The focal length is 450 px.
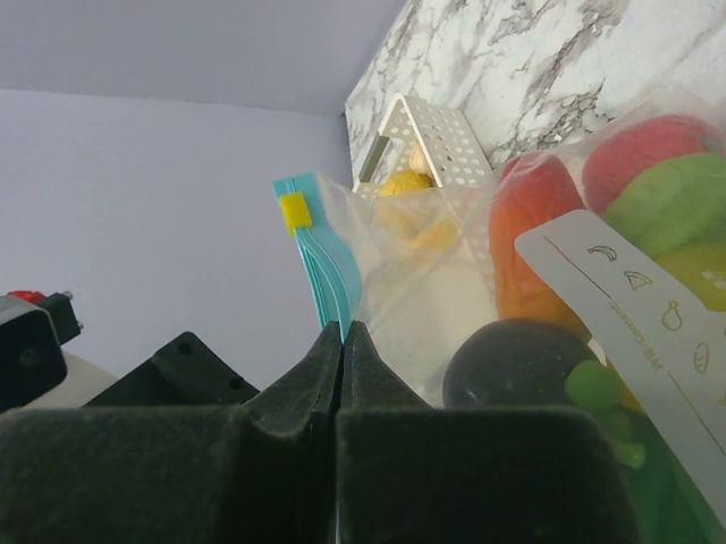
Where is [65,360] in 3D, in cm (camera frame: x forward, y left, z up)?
(20.3, 13.9, -4.0)

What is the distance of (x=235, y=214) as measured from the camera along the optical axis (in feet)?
2.605

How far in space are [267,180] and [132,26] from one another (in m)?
0.309

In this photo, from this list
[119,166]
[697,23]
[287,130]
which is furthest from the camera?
[287,130]

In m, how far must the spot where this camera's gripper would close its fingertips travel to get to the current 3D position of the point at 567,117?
0.332

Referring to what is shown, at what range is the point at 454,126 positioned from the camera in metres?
0.486

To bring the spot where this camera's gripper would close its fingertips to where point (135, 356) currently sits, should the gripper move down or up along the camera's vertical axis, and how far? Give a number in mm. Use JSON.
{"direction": "down", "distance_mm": 108}

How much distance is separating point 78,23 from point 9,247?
1.109 ft

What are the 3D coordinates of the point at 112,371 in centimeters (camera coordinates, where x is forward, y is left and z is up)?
(67.3, 38.6, -14.8)

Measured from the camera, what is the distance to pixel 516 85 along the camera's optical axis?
0.436m

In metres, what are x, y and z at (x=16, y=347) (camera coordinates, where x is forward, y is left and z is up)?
(0.182, 0.144, -0.030)

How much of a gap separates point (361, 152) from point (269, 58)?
214 mm

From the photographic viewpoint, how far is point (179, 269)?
73.9 cm

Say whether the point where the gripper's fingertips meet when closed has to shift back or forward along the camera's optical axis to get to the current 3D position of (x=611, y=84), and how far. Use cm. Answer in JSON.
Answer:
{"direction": "forward", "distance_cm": 19.2}

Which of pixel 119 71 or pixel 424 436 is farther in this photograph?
pixel 119 71

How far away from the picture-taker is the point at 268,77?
0.771 m

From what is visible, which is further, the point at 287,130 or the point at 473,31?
the point at 287,130

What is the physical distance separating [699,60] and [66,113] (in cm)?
84.1

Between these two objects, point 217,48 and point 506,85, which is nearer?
point 506,85

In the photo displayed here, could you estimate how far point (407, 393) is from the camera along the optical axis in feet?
0.287

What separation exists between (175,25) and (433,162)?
1.515ft

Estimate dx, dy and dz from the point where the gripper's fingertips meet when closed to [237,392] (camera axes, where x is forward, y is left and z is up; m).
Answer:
(0.055, 0.053, -0.035)

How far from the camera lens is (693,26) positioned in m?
0.287

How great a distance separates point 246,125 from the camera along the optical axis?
2.748 feet

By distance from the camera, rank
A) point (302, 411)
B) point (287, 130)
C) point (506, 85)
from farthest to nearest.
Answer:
point (287, 130) > point (506, 85) > point (302, 411)

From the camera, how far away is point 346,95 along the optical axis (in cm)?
85.2

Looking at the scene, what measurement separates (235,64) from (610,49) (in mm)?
582
